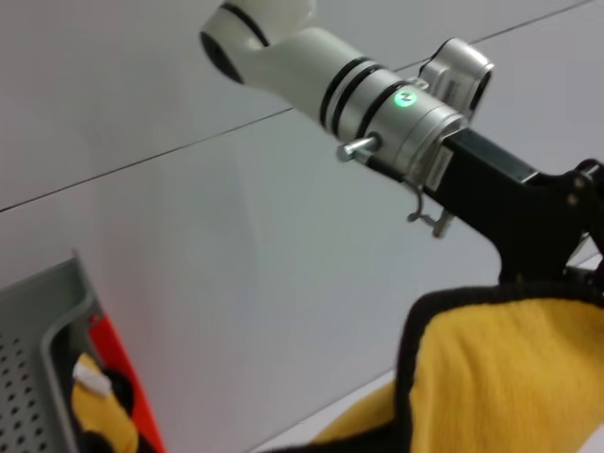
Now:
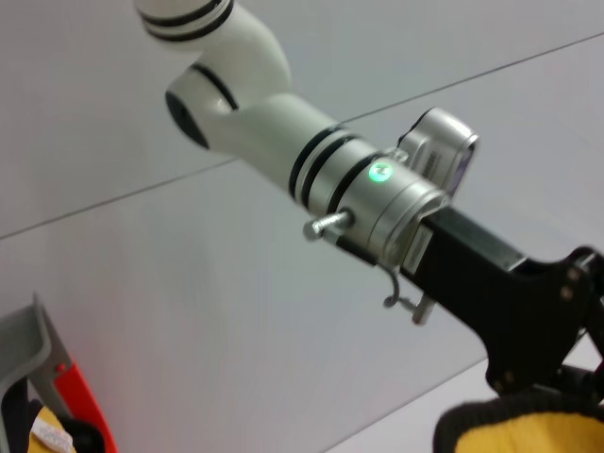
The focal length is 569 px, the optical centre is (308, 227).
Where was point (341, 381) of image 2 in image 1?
[352, 336]
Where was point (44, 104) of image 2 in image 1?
[72, 69]
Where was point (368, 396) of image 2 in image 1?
[378, 350]
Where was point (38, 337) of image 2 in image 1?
[80, 288]
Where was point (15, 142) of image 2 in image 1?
[45, 107]
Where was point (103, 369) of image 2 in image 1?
[131, 322]
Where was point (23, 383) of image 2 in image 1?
[66, 330]
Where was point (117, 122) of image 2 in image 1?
[140, 87]
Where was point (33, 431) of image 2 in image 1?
[74, 375]
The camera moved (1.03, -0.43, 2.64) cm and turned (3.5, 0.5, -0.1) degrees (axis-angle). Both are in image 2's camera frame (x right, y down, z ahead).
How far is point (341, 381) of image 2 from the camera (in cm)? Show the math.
In image 1: (352, 336)
Lens distortion: small
Without the rotation = (352, 336) rotated by (-3.5, -0.5, 0.1) degrees = (347, 372)
Disparity in y = 372 − 381 = -9 px, too small to triangulate
Depth by eye ≈ 70.2 cm
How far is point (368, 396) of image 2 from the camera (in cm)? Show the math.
In image 1: (378, 350)
Lens distortion: small
Without the rotation = (378, 350) rotated by (-3.5, -0.5, 0.1) degrees = (374, 387)
Disparity in y = 387 − 396 = -9 px, too small to triangulate
Depth by eye ≈ 72.5 cm
